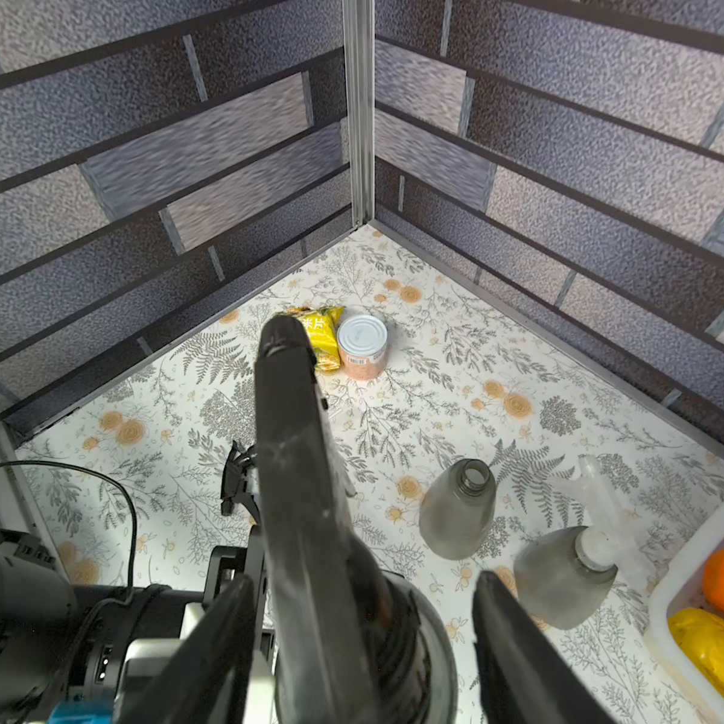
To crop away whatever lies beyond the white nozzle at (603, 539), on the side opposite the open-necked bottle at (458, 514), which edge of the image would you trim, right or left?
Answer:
right
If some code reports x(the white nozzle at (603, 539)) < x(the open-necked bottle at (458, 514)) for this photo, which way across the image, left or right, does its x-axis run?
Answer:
left
